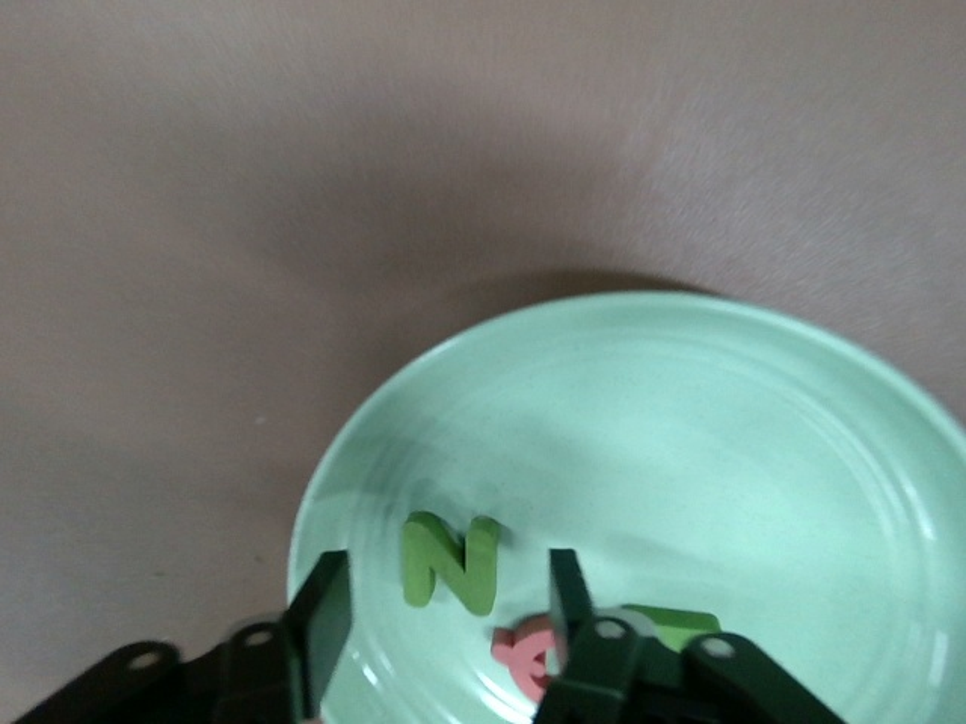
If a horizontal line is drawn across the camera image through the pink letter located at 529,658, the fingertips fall above it.
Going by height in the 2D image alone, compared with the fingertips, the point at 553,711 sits lower.
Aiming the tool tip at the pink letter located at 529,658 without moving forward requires 0.025 metres to the right and 0.038 metres down.
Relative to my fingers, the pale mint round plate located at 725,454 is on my right.
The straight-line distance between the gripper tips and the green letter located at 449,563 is 0.017 metres.
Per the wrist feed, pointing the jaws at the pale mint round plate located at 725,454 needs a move up.
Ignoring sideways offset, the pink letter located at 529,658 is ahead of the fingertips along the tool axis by 0.020 metres.
